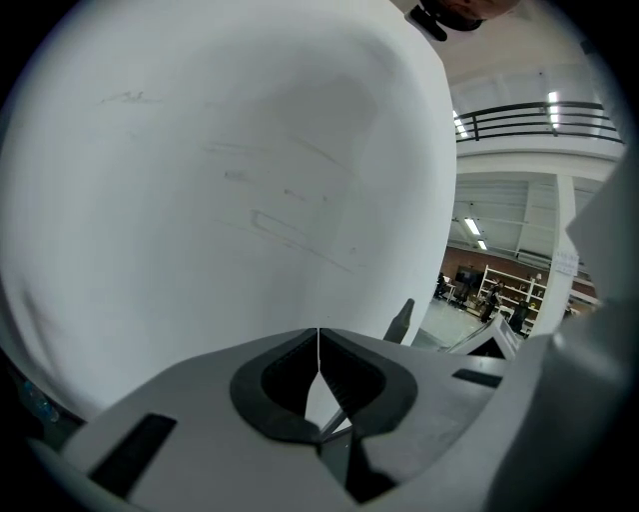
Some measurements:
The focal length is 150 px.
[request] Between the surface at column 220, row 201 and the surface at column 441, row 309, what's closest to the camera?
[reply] the surface at column 220, row 201
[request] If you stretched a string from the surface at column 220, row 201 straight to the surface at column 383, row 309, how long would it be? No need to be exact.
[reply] 360 mm
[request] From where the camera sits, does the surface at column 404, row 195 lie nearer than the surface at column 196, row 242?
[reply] no
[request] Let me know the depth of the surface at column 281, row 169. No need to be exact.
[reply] 167 mm
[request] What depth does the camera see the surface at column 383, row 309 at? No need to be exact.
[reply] 315 mm
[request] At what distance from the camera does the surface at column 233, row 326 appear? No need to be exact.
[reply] 178 mm
